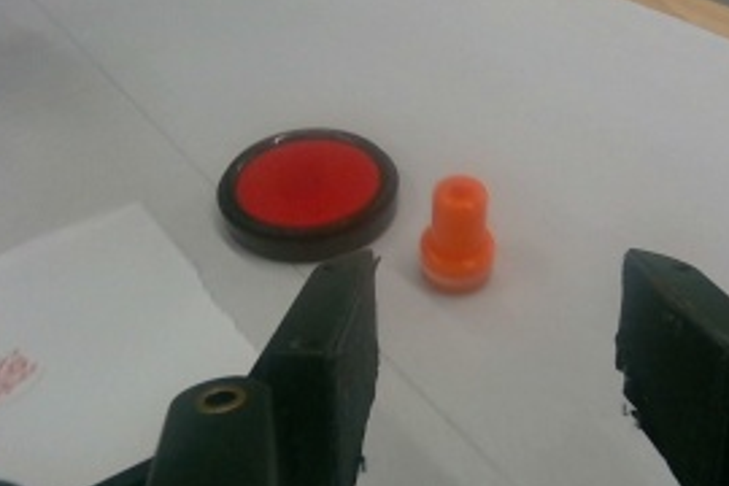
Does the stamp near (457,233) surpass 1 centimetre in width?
yes

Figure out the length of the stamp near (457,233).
roughly 4.0 centimetres

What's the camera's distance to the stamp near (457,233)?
roughly 19.2 centimetres

